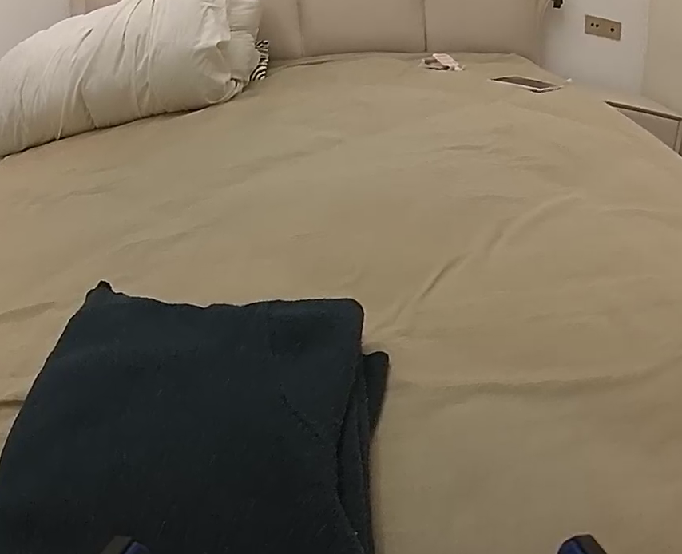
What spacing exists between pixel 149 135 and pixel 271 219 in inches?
26.61

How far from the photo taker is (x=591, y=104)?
1.005 m

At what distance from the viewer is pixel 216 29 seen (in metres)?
1.155

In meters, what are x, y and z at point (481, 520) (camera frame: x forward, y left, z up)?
(0.212, -0.069, -0.116)

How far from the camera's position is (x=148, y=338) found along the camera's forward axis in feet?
1.122

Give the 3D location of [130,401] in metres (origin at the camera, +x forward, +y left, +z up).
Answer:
(0.281, 0.132, -0.072)

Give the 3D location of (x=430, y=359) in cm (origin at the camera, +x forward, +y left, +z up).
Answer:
(32.0, -5.9, -5.4)

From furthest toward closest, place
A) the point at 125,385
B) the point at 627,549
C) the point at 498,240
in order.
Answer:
the point at 498,240
the point at 125,385
the point at 627,549

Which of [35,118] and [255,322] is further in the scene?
[35,118]

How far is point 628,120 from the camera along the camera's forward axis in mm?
915

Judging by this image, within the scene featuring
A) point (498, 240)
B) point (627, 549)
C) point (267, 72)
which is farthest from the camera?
point (267, 72)

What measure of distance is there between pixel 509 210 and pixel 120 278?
417 mm

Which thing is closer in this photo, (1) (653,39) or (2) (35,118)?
(2) (35,118)

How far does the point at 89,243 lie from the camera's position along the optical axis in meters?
0.579

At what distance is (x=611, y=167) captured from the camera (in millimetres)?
640

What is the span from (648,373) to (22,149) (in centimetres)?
162.9

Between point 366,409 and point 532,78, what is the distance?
1.358 metres

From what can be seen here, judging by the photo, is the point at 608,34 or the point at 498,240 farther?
the point at 608,34

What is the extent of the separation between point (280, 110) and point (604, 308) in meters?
0.871

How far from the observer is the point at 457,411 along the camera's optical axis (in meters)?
0.277

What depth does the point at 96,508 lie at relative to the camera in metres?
0.217

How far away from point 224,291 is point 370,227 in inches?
6.38

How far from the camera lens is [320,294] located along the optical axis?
0.408 metres
